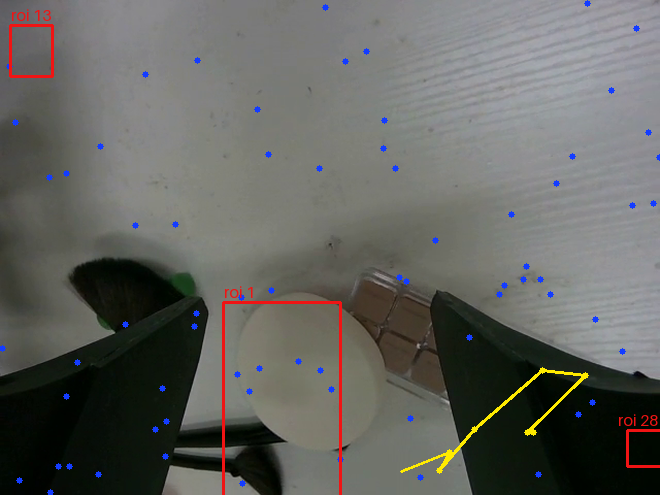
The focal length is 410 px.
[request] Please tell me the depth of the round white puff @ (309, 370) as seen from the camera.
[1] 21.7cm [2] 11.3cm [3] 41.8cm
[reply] [1] 21.7cm
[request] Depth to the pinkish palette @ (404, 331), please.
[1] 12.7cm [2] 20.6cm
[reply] [2] 20.6cm
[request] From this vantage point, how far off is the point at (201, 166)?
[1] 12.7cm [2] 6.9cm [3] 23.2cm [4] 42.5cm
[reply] [3] 23.2cm
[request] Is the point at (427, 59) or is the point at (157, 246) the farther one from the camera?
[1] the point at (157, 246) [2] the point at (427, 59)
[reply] [1] the point at (157, 246)
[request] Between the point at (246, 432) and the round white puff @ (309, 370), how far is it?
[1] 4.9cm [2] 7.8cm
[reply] [2] 7.8cm
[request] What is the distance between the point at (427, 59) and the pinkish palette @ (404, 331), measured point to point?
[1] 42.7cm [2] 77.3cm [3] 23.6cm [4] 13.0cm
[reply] [4] 13.0cm
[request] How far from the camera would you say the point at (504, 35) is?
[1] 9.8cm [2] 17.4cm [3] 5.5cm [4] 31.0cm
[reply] [2] 17.4cm
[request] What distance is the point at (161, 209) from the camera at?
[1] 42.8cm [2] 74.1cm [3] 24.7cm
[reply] [3] 24.7cm
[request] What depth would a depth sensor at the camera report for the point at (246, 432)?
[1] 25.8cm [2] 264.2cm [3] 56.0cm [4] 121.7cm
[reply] [1] 25.8cm
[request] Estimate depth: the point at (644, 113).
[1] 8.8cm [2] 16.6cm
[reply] [2] 16.6cm
